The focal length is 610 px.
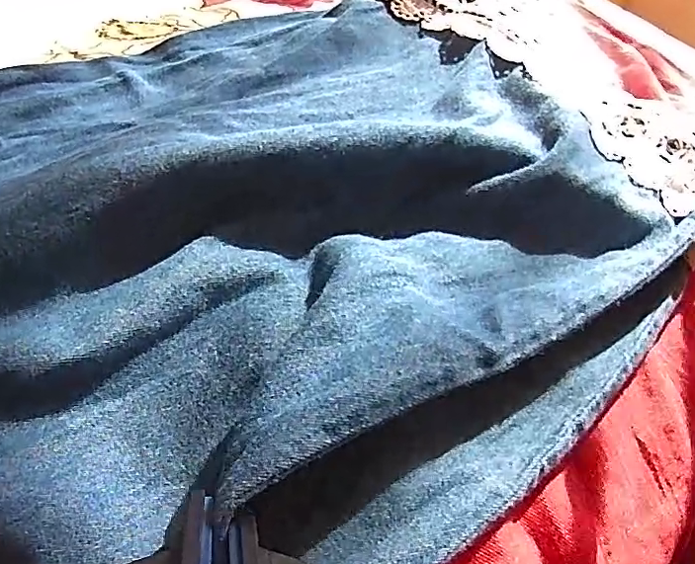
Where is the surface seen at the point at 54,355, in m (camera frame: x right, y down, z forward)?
(-0.065, 0.015, 0.123)

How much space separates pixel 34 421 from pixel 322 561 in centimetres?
6.9

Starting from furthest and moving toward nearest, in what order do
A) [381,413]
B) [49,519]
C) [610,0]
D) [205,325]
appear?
[610,0], [205,325], [381,413], [49,519]

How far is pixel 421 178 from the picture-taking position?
185 mm

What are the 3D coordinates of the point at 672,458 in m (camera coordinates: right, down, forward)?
(0.110, 0.052, 0.175)

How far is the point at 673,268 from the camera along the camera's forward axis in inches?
7.37

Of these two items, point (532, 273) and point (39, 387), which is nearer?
point (39, 387)

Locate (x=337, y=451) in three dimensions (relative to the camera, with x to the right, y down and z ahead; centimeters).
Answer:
(-0.2, 3.6, 12.8)

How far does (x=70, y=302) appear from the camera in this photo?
13.8cm

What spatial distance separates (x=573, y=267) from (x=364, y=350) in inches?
3.07

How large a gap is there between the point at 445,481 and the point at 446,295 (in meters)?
0.047

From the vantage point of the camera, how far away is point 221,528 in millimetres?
100

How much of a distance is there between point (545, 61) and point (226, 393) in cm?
20.3

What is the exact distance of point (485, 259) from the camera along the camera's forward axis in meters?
0.174

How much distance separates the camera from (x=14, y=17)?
292 millimetres

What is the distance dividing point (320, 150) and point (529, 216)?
0.222ft

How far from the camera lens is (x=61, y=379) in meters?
0.123

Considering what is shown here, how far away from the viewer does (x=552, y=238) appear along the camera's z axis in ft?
0.602

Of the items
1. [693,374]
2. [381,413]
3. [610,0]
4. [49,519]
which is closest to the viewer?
[49,519]

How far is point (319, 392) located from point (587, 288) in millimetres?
86

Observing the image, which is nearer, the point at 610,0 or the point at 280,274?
the point at 280,274

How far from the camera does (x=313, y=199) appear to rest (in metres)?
0.174

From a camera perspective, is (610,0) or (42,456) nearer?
(42,456)
